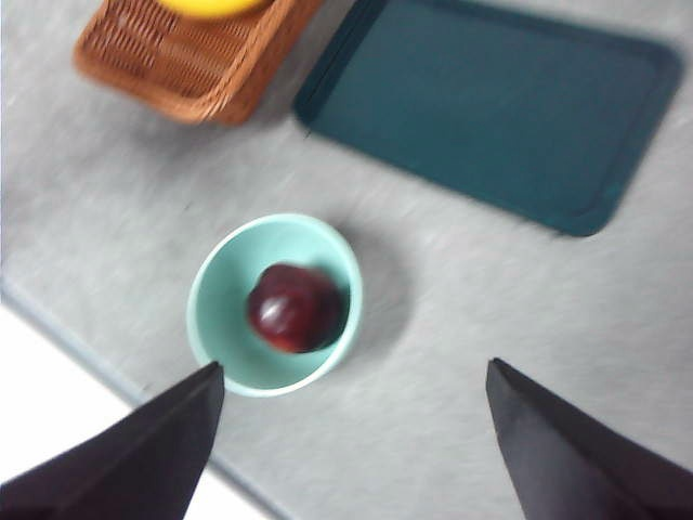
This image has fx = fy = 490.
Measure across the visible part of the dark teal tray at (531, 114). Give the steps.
Real span ≈ 26.3 cm
Edges: (338, 32), (643, 150)
Apparent span = √((643 - 338)² + (150 - 32)²) = 327 px
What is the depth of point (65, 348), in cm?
42.3
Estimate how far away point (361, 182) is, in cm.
38.5
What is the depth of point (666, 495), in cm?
6.7
